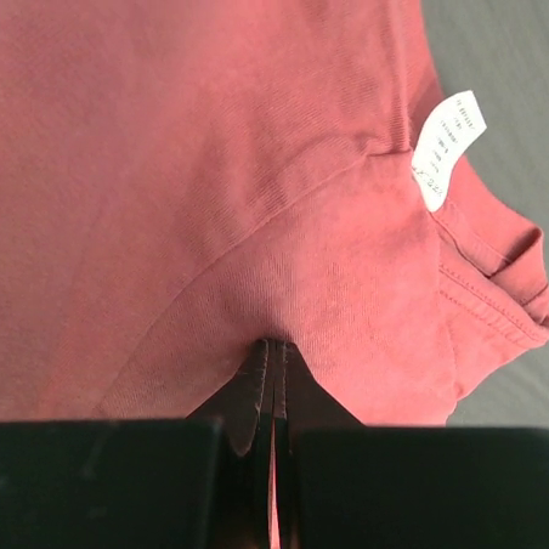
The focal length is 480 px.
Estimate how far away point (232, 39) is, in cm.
11.4
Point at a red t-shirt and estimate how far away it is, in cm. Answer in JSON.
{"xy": [150, 187], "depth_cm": 11.6}
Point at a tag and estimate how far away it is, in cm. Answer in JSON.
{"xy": [454, 124], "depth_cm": 16.0}
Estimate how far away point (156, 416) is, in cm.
13.3
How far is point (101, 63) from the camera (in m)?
0.100
